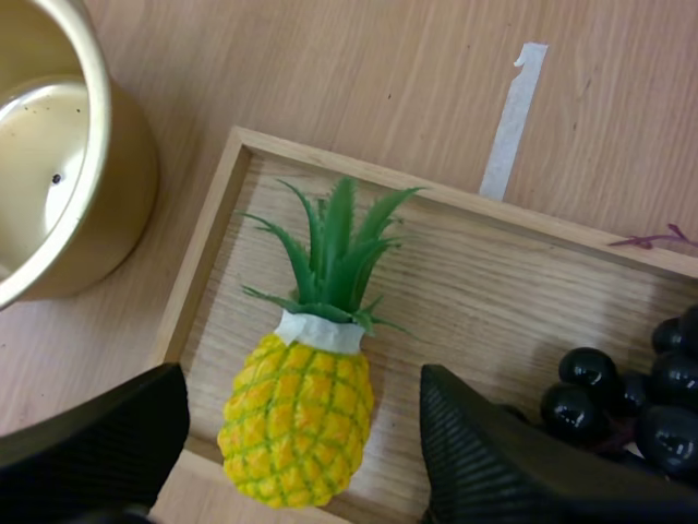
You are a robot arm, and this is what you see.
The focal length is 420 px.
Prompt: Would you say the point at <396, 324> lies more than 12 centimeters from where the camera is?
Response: Yes.

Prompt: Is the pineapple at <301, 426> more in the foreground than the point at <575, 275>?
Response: Yes.

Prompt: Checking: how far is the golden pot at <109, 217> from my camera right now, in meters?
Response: 0.195 meters.

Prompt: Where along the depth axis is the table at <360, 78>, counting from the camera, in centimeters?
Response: 22.5 centimeters.

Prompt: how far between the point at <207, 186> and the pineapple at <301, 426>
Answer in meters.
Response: 0.146 meters.

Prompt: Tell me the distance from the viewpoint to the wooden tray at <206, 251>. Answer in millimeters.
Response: 208 millimeters.

